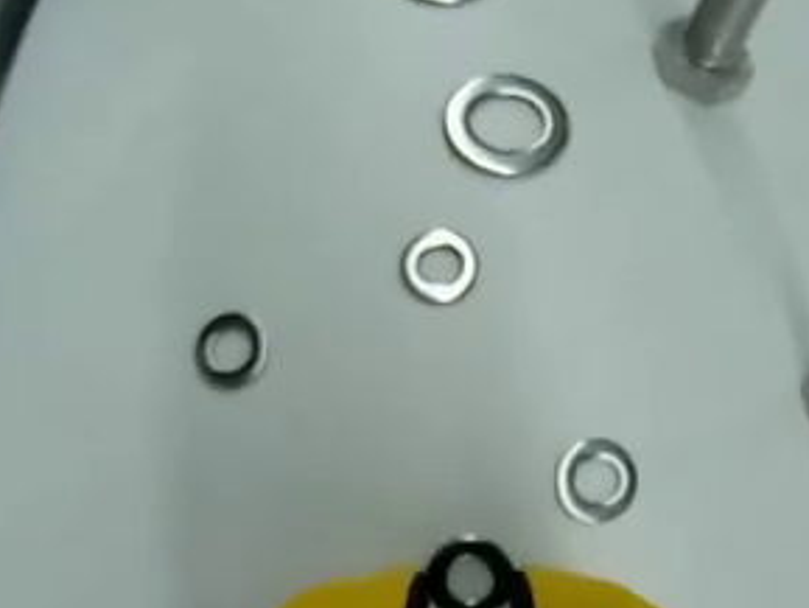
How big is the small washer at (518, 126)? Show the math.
True size ≈ 3.4 cm
Opposite edges: (446, 126), (566, 126)
Apparent size = 566 − 446 = 120 px
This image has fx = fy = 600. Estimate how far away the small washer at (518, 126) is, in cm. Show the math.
Distance = focal length × true size / apparent size = 600 × 3.4 / 120 = 17.0 cm
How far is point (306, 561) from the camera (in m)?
0.123
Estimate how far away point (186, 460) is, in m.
0.131
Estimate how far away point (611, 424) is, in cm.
13.3
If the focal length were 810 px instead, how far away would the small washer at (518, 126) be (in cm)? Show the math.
Distance = focal length × true size / apparent size = 810 × 3.4 / 120 = 22.9 cm
